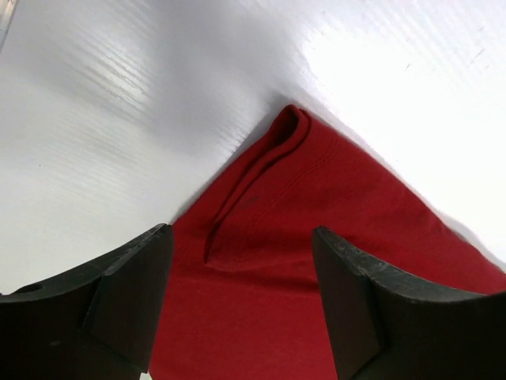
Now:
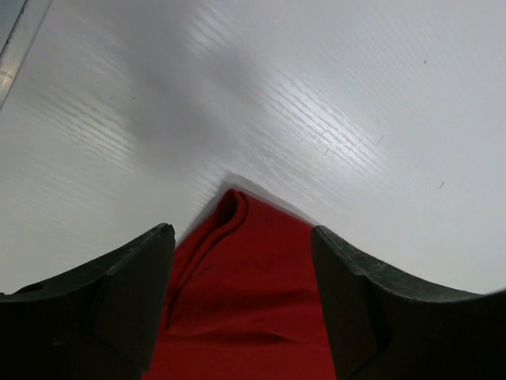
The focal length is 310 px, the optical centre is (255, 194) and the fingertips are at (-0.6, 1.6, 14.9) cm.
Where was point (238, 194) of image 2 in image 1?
[299, 111]
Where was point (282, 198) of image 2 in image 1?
[346, 124]
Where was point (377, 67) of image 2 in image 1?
out of view
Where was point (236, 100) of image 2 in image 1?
out of view
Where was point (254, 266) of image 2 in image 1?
[305, 201]
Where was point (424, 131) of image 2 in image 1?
out of view
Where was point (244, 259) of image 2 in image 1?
[296, 192]
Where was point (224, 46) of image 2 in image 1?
out of view
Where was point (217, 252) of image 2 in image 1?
[267, 181]
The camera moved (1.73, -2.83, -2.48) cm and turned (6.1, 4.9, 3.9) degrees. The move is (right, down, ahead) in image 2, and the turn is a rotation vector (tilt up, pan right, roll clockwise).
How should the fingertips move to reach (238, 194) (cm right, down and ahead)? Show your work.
Match in image 1: (299, 111)
Lens distortion: small
Corrected for the turn = (299, 111) rotated by (-6.1, -4.9, -3.9) degrees = (267, 144)
Shift in y = 144 - 194 = -50 px
Pixels from centre = 144 - 194 = -50 px
Depth = (focal length * move down - pixels from centre * move ahead) / shift = (310 * (-2.83) - (-50) * (-2.48)) / (-50) = (-877.3 - 124) / (-50) = -1001.3 / (-50) = 20.0 cm
Right of the camera = (x - centre x) * depth / focal length = (238 - 255) * 20.0 / 310 = -1.1 cm
Down from the camera = (y - centre y) * depth / focal length = (194 - 194) * 20.0 / 310 = 0.0 cm
Offset = (right, down, depth) - fingertips = (-1.1, 0.0, 20.0) - (-0.6, 1.6, 14.9) = (-0.5, -1.6, 5.1) cm
Would closing now pinch that exact spot? no
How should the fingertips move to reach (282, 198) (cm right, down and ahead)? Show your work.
Match in image 1: (346, 124)
Lens distortion: small
Corrected for the turn = (346, 124) rotated by (-6.1, -4.9, -3.9) degrees = (313, 154)
Shift in y = 154 - 198 = -44 px
Pixels from centre = 154 - 194 = -40 px
Depth = (focal length * move down - pixels from centre * move ahead) / shift = (310 * (-2.83) - (-40) * (-2.48)) / (-44) = (-877.3 - 99.2) / (-44) = -976.5 / (-44) = 22.2 cm
Right of the camera = (x - centre x) * depth / focal length = (282 - 255) * 22.2 / 310 = 1.9 cm
Down from the camera = (y - centre y) * depth / focal length = (198 - 194) * 22.2 / 310 = 0.3 cm
Offset = (right, down, depth) - fingertips = (1.9, 0.3, 22.2) - (-0.6, 1.6, 14.9) = (2.5, -1.3, 7.3) cm
Would closing now pinch that exact spot? no
